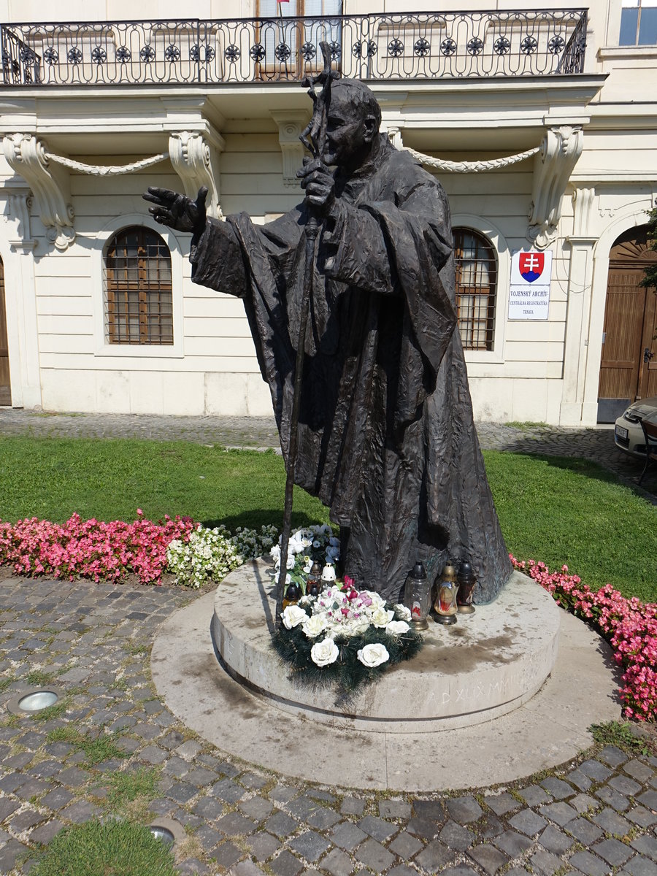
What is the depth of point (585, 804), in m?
2.484
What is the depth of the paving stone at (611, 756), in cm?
278.1
